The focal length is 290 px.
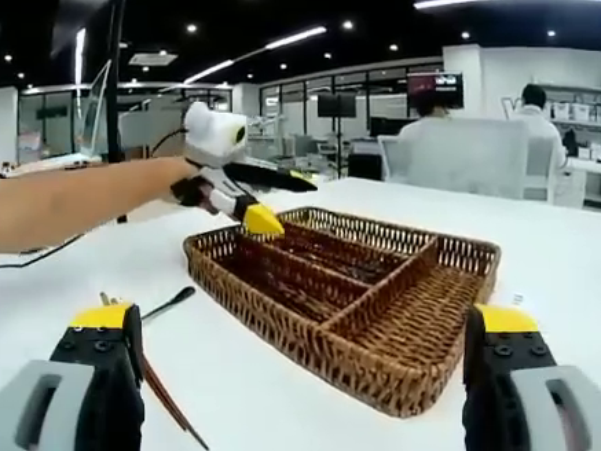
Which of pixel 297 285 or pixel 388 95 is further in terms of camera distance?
pixel 388 95

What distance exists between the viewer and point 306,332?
215 mm

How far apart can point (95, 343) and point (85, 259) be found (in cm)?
45.2

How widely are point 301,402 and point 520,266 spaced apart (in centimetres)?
37.1

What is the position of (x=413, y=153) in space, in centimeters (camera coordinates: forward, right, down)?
(104.3, 43.9, -27.0)

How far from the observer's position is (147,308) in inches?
11.80

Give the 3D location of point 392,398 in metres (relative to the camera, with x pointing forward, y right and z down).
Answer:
(0.168, 0.062, 0.121)

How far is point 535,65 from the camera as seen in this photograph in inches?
119.37

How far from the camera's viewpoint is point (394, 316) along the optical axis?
280mm

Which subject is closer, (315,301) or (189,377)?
(189,377)

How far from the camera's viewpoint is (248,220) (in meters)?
0.311

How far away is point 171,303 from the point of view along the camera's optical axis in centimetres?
31.3

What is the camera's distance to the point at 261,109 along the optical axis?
5.483m

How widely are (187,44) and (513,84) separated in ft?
18.871

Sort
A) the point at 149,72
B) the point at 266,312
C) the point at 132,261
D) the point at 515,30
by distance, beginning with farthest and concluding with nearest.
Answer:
the point at 149,72 > the point at 515,30 > the point at 132,261 > the point at 266,312

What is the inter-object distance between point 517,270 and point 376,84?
5652 millimetres

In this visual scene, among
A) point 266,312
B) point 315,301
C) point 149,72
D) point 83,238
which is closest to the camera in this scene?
point 266,312

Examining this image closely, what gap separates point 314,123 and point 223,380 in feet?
18.777

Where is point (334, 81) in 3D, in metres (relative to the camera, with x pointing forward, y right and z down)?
(5.271, 0.699, -2.847)

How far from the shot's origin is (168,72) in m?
4.840

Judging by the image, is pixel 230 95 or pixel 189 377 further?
pixel 230 95

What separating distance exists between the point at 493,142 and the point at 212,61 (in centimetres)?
564.5

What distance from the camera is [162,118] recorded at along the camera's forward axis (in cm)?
502.0
